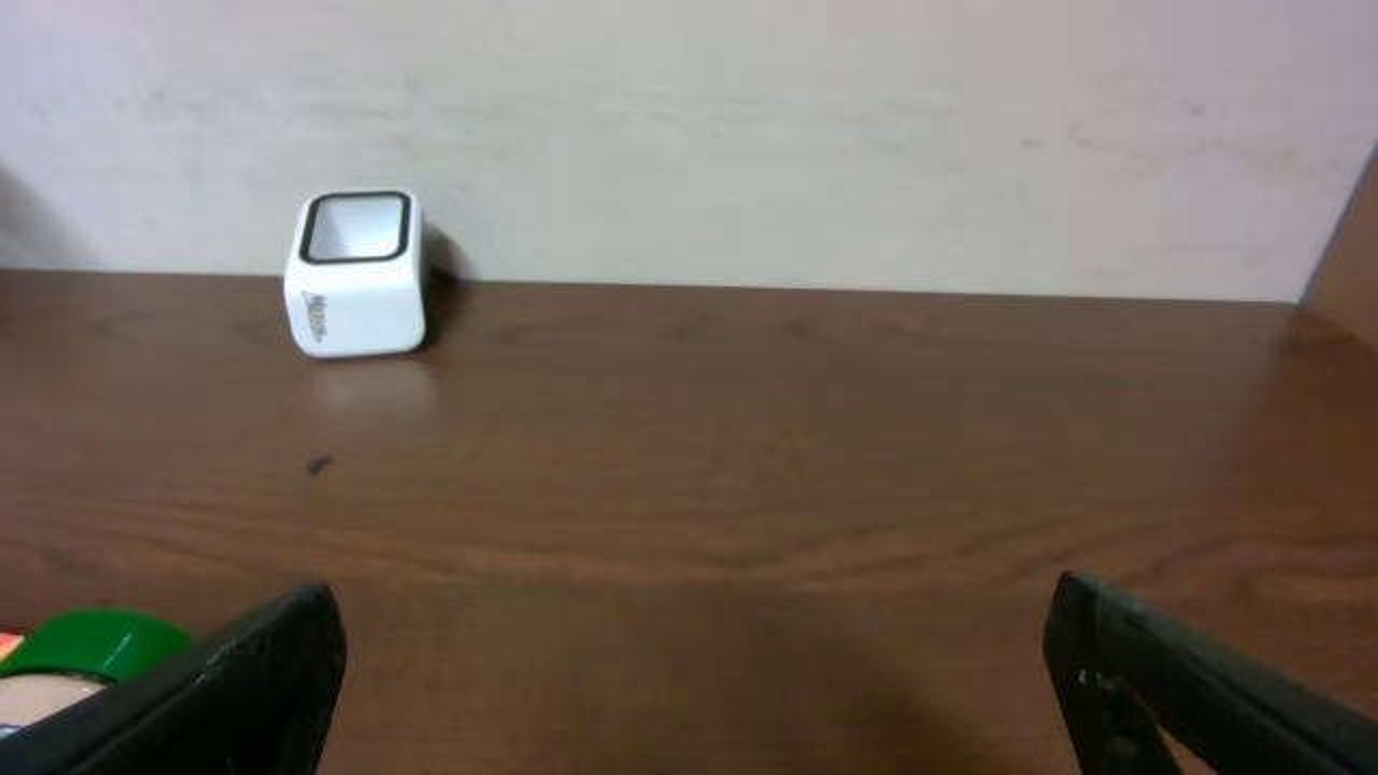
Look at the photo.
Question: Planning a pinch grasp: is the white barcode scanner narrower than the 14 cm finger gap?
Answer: yep

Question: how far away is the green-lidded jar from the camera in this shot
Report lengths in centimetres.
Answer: It's 20.9 cm away.

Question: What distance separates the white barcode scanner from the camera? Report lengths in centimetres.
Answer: Around 46.9 cm.

